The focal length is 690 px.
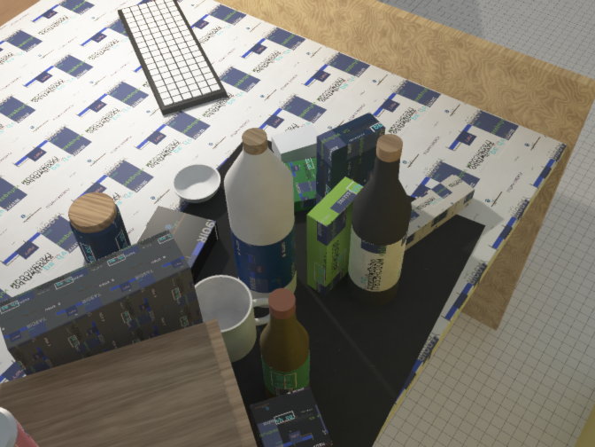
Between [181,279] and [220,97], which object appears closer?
[181,279]

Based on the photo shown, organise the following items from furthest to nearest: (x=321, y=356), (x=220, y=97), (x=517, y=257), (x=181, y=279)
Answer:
(x=517, y=257)
(x=220, y=97)
(x=321, y=356)
(x=181, y=279)

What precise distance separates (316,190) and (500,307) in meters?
0.764

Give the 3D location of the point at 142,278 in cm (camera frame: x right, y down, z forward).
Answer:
(-16.1, 5.7, 70.6)

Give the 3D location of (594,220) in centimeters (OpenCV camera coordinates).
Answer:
(82.1, -0.9, 193.5)

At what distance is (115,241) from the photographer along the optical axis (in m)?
1.033

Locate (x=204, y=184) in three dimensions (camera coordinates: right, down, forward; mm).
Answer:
(-159, -68, 1175)

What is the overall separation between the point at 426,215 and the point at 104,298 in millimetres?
566

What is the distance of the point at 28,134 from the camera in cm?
126.9

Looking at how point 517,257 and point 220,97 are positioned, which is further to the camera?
point 517,257

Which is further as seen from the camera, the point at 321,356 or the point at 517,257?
the point at 517,257

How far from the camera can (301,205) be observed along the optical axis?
44.44 inches

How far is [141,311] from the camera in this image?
0.727 metres

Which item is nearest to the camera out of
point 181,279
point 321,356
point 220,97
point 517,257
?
point 181,279

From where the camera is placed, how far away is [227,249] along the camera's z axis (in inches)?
43.01

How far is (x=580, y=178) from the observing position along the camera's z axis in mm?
2032

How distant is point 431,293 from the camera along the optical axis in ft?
3.400

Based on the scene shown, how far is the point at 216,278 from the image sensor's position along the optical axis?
955 millimetres

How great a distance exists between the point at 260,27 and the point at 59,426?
101.4 centimetres

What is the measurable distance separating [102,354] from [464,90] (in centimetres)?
85.3

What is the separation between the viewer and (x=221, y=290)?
0.981 metres

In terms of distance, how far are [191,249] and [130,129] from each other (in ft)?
1.146

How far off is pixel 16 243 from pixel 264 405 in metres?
0.601
